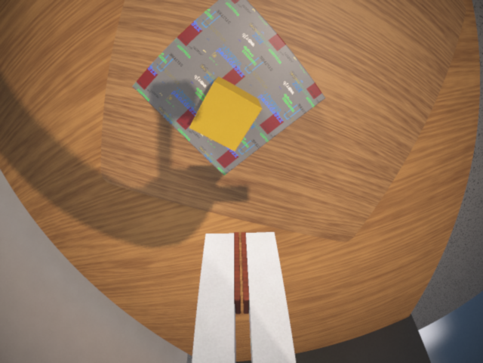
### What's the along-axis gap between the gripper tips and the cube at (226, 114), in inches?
2.9

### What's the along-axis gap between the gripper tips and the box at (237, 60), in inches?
4.3

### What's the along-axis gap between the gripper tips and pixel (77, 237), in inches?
5.7

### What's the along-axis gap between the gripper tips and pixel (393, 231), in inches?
5.6

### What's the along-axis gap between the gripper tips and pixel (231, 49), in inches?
4.3

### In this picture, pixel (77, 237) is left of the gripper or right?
left

